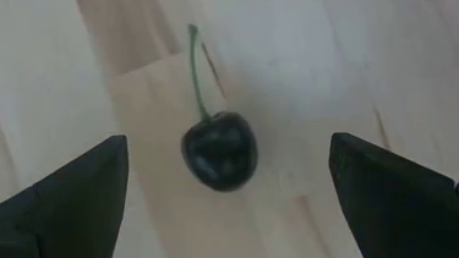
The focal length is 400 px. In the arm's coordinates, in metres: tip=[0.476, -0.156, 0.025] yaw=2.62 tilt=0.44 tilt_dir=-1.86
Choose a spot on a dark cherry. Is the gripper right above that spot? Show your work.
Dark cherry: pixel (218, 149)
Going straight down, the gripper lands at: (230, 143)
Gap right in the picture ≈ -0.003 m
Gap up in the picture ≈ -0.002 m
Picture right, in the arm's axes = (cos(yaw), sin(yaw)) = (cos(2.62), sin(2.62)) = (-0.867, 0.498)
Picture up, in the arm's axes = (-sin(yaw), cos(yaw)) = (-0.498, -0.867)
Move = gap right × picture right + gap up × picture up = -0.003 × (-0.867, 0.498) + (-0.002) × (-0.498, -0.867) = (0.004, 0.000) m
Goal = tip + move = (0.476, -0.156) + (0.004, 0.000) = (0.480, -0.156) m
Length of the move = √(0.004² + 0.000²) = 0.004 m
Lined up (within 0.02 m)? 0.004 < 0.02, so yes
